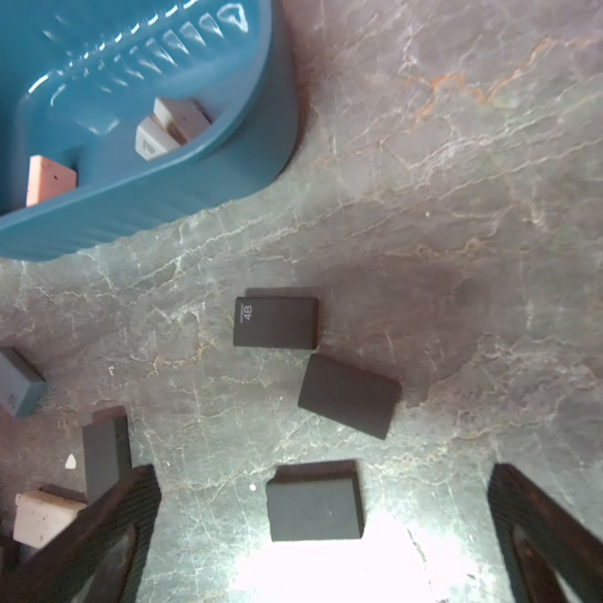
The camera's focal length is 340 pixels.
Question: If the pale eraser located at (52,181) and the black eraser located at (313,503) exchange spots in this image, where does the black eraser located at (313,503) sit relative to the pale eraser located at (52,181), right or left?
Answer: left

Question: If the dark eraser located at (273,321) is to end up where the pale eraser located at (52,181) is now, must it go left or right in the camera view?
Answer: left

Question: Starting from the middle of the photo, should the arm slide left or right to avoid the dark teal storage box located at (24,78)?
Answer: right

